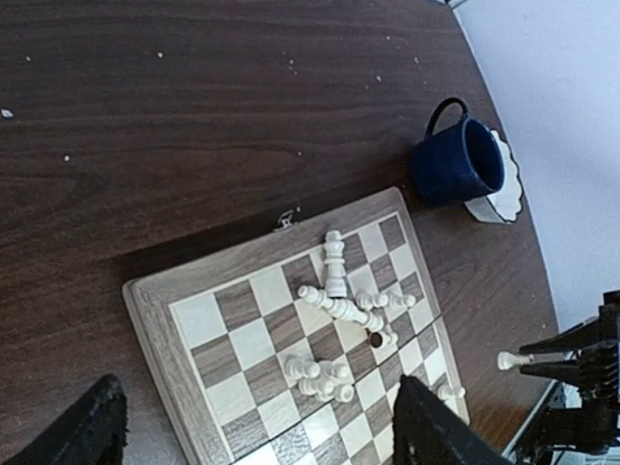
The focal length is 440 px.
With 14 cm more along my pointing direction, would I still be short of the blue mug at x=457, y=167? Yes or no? yes
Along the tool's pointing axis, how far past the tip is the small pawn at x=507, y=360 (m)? 0.163 m
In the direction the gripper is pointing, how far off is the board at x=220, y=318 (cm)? 16.1 cm
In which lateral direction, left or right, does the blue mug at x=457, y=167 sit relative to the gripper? right
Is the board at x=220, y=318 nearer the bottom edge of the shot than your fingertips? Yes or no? no
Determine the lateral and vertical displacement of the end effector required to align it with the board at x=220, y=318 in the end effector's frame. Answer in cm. left by 2.7 cm; down by 12.2 cm
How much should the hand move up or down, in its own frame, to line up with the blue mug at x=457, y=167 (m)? down by 0.083 m
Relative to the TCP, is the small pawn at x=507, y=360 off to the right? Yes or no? yes
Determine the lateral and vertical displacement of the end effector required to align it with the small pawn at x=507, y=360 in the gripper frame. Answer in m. right by 0.216 m; down by 0.191 m
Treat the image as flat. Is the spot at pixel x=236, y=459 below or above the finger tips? below
